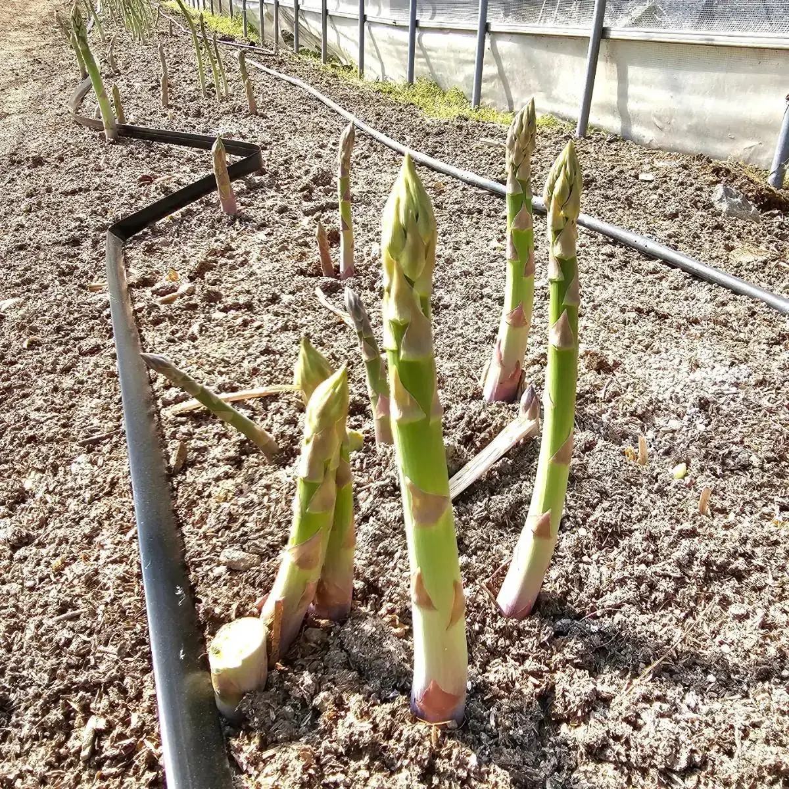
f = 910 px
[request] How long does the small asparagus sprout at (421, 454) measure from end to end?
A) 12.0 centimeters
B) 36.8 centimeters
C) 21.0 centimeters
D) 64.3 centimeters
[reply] C
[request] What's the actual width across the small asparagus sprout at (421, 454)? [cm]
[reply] 1.8 centimeters
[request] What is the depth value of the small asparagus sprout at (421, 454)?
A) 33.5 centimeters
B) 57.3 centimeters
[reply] A
